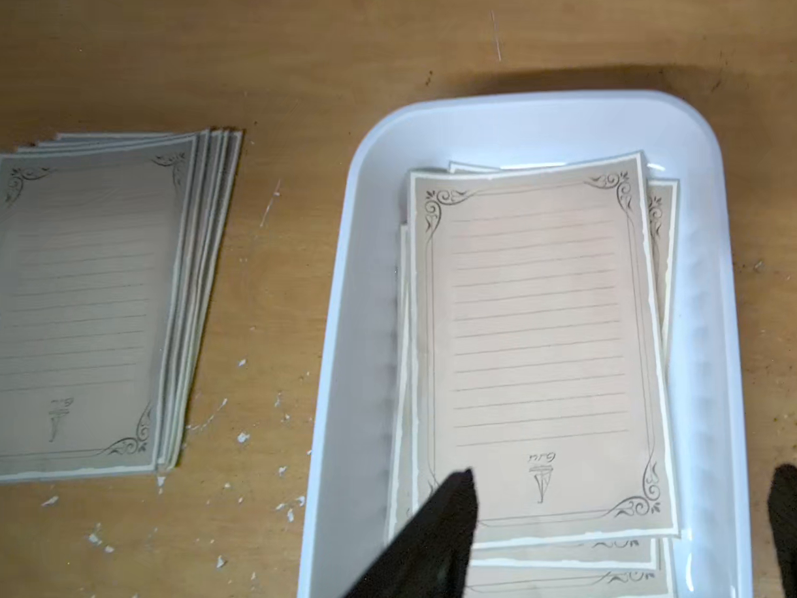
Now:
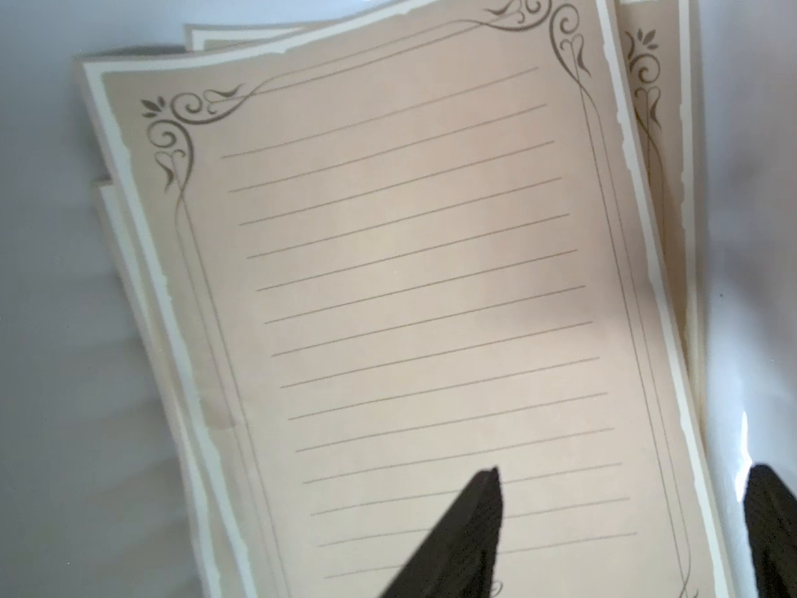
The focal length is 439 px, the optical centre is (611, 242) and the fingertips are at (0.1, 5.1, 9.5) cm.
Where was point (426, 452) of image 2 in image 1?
[524, 379]
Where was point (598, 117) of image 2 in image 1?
[633, 229]
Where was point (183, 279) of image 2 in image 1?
[422, 274]
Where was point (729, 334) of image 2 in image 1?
[681, 332]
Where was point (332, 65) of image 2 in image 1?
[513, 188]
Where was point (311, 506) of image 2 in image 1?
[456, 404]
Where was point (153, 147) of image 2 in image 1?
[425, 211]
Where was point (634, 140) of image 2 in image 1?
[648, 241]
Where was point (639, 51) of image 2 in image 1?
[653, 205]
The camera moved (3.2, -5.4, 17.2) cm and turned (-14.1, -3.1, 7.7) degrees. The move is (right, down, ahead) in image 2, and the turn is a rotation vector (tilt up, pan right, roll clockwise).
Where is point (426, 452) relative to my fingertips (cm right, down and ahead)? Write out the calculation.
In image 1: (524, 379)
Lens distortion: small
Without the rotation = (524, 379) rotated by (14.1, 3.1, -7.7) degrees = (563, 275)
Parallax in y = 275 - 452 = -177 px
Pixels from centre = 275 - 242 = 33 px
Depth = (focal length × move down - pixels from centre × move ahead) / parallax = (439 × (-5.4) - 33 × 17.2) / (-177) = (-2370.6 - 567.6) / (-177) = -2938.2 / (-177) = 16.6 cm
Right of the camera ≈ -7.0 cm
Down from the camera ≈ 7.4 cm
Offset = (right, down, depth) - fingertips = (-7.0, 7.4, 16.6) - (0.1, 5.1, 9.5) = (-7.1, 2.3, 7.1) cm
Between the fingers? no
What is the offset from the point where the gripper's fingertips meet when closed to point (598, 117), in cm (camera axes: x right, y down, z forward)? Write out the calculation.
In image 1: (633, 229)
Lens distortion: small
Without the rotation = (633, 229) rotated by (14.1, 3.1, -7.7) degrees = (649, 113)
Parallax in x = 649 - 598 = 51 px
Pixels from centre = 649 - 611 = 38 px
Depth = (focal length × move right - pixels from centre × move ahead) / parallax = (439 × 3.2 - 38 × 17.2) / 51 = (1404.8 - 653.6) / 51 = 751.2 / 51 = 14.7 cm
Right of the camera ≈ -0.4 cm
Down from the camera ≈ -3.9 cm
Offset = (right, down, depth) - fingertips = (-0.4, -3.9, 14.7) - (0.1, 5.1, 9.5) = (-0.5, -9.0, 5.2) cm
Between the fingers? no
